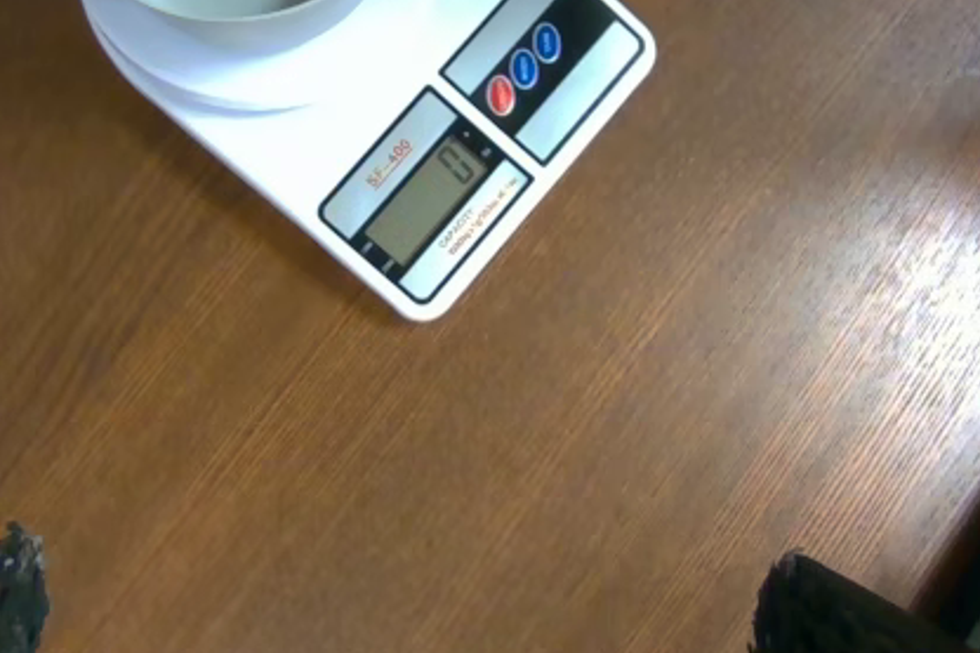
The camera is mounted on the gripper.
fingertip offset to the scale seen at x=404, y=128 ... left by 0.1 inches, then up by 0.3 inches, then forward by 8.9 inches
distance, fingertips to the display seen at x=451, y=173 ... 8.7 inches
